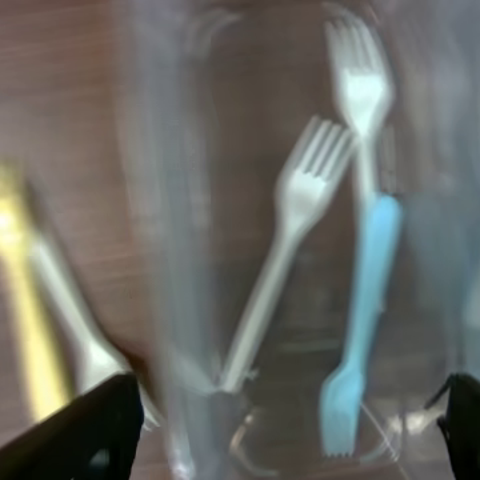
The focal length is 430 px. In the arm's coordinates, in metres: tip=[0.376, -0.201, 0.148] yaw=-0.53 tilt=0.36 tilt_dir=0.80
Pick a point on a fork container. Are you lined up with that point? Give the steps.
Fork container: at (230, 75)
Where the gripper would land: (270, 269)
Gap right in the picture: about -0.024 m
Gap up in the picture: about 0.110 m
Picture right, in the arm's axes = (cos(yaw), sin(yaw)) = (cos(-0.53), sin(-0.53)) = (0.863, -0.506)
Picture up, in the arm's axes = (-sin(yaw), cos(yaw)) = (0.506, 0.863)
Move = gap right * picture right + gap up * picture up = -0.024 * (0.863, -0.506) + 0.110 * (0.506, 0.863) = (0.035, 0.107) m
New position = tip + move = (0.376, -0.201) + (0.035, 0.107) = (0.411, -0.094) m
Distance to move = sqrt(0.035^2 + 0.107^2) = 0.113 m
Lined up (within 0.02 m)? 0.113 >= 0.02, so no
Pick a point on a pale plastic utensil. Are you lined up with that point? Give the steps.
Pale plastic utensil: at (315, 167)
Where the gripper would land: (270, 269)
Gap right in the picture: about 0.025 m
Gap up in the picture: about 0.060 m
Picture right, in the arm's axes = (cos(yaw), sin(yaw)) = (cos(-0.53), sin(-0.53)) = (0.863, -0.506)
Picture up, in the arm's axes = (-sin(yaw), cos(yaw)) = (0.506, 0.863)
Move = gap right * picture right + gap up * picture up = 0.025 * (0.863, -0.506) + 0.060 * (0.506, 0.863) = (0.052, 0.039) m
New position = tip + move = (0.376, -0.201) + (0.052, 0.039) = (0.428, -0.162) m
Distance to move = sqrt(0.052^2 + 0.039^2) = 0.065 m
Lined up (within 0.02 m)? 0.065 >= 0.02, so no
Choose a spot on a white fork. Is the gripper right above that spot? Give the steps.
White fork: at (363, 82)
Where the gripper would land: (270, 269)
Gap right in the picture: about 0.052 m
Gap up in the picture: about 0.109 m
Picture right, in the arm's axes = (cos(yaw), sin(yaw)) = (cos(-0.53), sin(-0.53)) = (0.863, -0.506)
Picture up, in the arm's axes = (-sin(yaw), cos(yaw)) = (0.506, 0.863)
Move = gap right * picture right + gap up * picture up = 0.052 * (0.863, -0.506) + 0.109 * (0.506, 0.863) = (0.100, 0.068) m
New position = tip + move = (0.376, -0.201) + (0.100, 0.068) = (0.476, -0.133) m
Distance to move = sqrt(0.100^2 + 0.068^2) = 0.121 m
Lined up (within 0.02 m)? 0.121 >= 0.02, so no
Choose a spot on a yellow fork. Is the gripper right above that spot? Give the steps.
Yellow fork: at (4, 228)
Where the gripper would land: (270, 269)
Gap right in the picture: about -0.146 m
Gap up in the picture: about 0.024 m
Picture right, in the arm's axes = (cos(yaw), sin(yaw)) = (cos(-0.53), sin(-0.53)) = (0.863, -0.506)
Picture up, in the arm's axes = (-sin(yaw), cos(yaw)) = (0.506, 0.863)
Move = gap right * picture right + gap up * picture up = -0.146 * (0.863, -0.506) + 0.024 * (0.506, 0.863) = (-0.114, 0.095) m
New position = tip + move = (0.376, -0.201) + (-0.114, 0.095) = (0.262, -0.106) m
Distance to move = sqrt((-0.114)^2 + 0.095^2) = 0.148 m
Lined up (within 0.02 m)? 0.148 >= 0.02, so no
